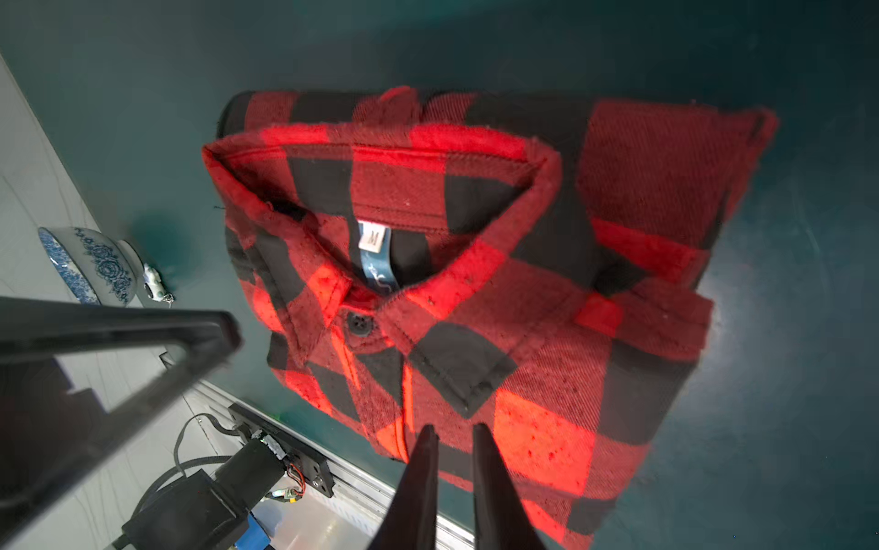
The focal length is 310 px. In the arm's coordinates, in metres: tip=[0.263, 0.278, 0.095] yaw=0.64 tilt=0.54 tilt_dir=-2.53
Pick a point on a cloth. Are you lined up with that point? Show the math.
Cloth: at (554, 209)
Where the gripper would land: (476, 385)
Error right in the image ≈ 0.015 m
Error up in the image ≈ 0.061 m
Image right, in the arm's axes = (cos(yaw), sin(yaw)) = (cos(0.64), sin(0.64)) = (0.802, 0.597)
Image up, in the arm's axes = (-sin(yaw), cos(yaw)) = (-0.597, 0.802)
Move = error right × image right + error up × image up = 0.015 × (0.802, 0.597) + 0.061 × (-0.597, 0.802) = (-0.024, 0.058) m
New position = tip + move = (0.263, 0.278) + (-0.024, 0.058) = (0.239, 0.336) m
Length of the move = √((-0.024)² + 0.058²) = 0.063 m
Lined up (within 0.02 m)? 0.063 ≥ 0.02, so no
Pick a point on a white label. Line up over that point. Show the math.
White label: at (373, 230)
Where the gripper would land: (476, 385)
Error right in the image ≈ -0.055 m
Error up in the image ≈ 0.043 m
Image right, in the arm's axes = (cos(yaw), sin(yaw)) = (cos(0.64), sin(0.64)) = (0.802, 0.597)
Image up, in the arm's axes = (-sin(yaw), cos(yaw)) = (-0.597, 0.802)
Move = error right × image right + error up × image up = -0.055 × (0.802, 0.597) + 0.043 × (-0.597, 0.802) = (-0.070, 0.002) m
New position = tip + move = (0.263, 0.278) + (-0.070, 0.002) = (0.193, 0.280) m
Length of the move = √((-0.070)² + 0.002²) = 0.070 m
Lined up before the move (within 0.02 m)? 0.070 ≥ 0.02, so no
